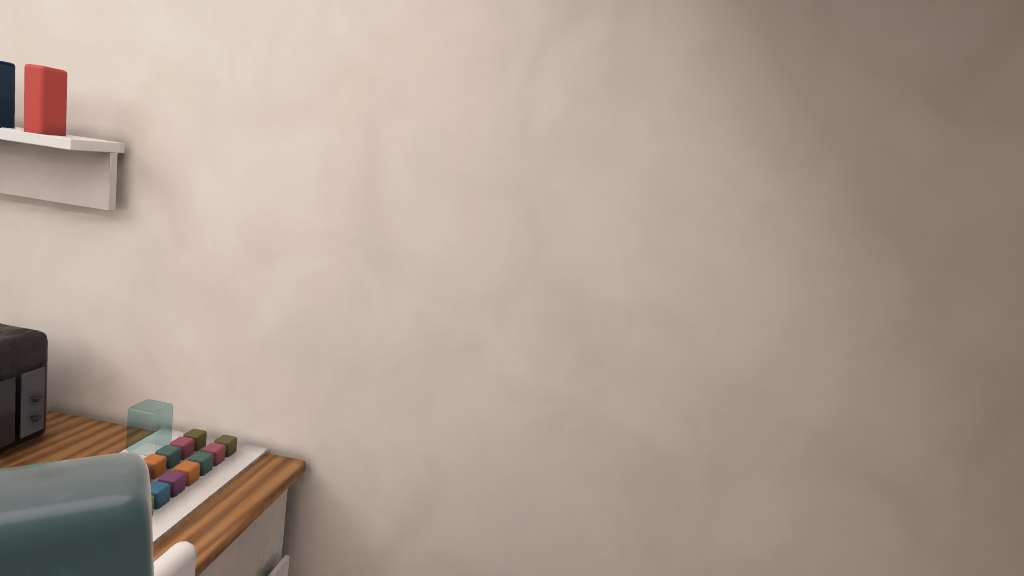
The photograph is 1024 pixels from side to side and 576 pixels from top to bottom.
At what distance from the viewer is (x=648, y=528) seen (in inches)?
77.90

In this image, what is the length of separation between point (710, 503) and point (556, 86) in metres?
1.27

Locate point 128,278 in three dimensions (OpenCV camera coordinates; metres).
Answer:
(-1.190, -0.029, 2.070)

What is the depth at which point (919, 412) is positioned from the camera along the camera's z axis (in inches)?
71.89

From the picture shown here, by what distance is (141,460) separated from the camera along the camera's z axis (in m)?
0.28

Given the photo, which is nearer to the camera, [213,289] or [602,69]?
[602,69]

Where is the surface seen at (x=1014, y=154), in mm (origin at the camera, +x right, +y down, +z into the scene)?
(1278, -340, 1696)

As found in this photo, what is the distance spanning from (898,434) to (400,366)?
1.42 m

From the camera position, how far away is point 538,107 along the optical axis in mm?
1830

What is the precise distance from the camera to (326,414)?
2.06m

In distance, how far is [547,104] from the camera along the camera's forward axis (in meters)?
1.82

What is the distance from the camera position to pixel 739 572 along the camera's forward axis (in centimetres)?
196.4

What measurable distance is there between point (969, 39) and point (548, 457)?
61.52 inches

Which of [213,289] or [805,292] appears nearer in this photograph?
[805,292]

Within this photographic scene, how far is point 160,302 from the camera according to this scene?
6.786ft

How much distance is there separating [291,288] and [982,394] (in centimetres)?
196.3

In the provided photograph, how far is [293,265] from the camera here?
6.539 feet

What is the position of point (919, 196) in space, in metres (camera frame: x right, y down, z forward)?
(1.064, -0.239, 1.740)

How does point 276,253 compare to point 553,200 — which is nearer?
point 553,200

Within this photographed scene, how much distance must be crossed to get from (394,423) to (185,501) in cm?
59.1

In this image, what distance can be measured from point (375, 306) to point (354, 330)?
101 mm
